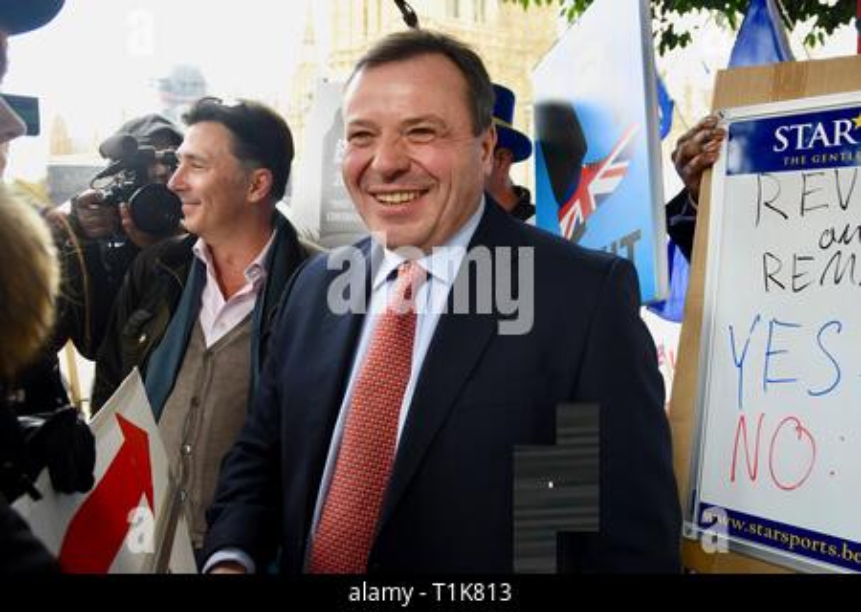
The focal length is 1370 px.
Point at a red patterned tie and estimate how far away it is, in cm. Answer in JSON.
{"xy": [370, 438], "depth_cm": 208.3}
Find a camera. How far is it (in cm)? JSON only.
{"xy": [138, 184], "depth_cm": 262.3}
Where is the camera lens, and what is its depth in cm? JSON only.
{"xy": [155, 209], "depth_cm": 259.1}
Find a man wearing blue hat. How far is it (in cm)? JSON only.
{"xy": [509, 157], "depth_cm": 321.2}
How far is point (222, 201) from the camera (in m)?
2.604
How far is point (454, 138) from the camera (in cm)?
217.5
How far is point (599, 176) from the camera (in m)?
2.618
